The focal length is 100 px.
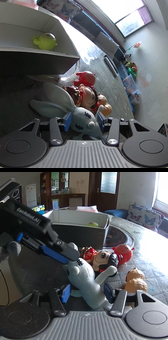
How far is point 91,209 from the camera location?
492mm

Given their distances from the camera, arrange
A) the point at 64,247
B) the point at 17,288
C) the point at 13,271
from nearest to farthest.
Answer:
the point at 64,247
the point at 17,288
the point at 13,271

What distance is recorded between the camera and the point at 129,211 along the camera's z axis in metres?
1.458

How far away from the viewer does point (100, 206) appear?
7.852ft

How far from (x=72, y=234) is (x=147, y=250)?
27.9 cm

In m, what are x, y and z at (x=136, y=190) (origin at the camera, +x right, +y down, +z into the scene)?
(1.056, -1.381, 1.426)

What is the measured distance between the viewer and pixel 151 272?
22.5 cm

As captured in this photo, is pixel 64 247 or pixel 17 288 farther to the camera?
pixel 17 288

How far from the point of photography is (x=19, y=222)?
0.096m

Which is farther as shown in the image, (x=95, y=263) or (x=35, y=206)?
(x=35, y=206)

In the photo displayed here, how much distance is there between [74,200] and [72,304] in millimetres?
3100

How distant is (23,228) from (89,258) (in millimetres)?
141

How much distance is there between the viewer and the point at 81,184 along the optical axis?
7.287ft

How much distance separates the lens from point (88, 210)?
488 mm

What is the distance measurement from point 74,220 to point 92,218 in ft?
0.289

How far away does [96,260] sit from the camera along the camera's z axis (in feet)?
0.626

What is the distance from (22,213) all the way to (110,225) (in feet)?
1.529

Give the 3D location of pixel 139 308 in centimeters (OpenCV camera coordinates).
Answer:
(3.9, 3.7, 5.2)

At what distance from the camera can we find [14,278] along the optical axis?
19.5 centimetres

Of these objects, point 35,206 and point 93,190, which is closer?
point 35,206

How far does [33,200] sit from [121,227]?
4.504m

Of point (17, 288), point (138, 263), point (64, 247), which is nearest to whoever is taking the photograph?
point (64, 247)

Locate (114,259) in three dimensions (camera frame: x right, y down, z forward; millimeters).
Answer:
(61, 7, 184)
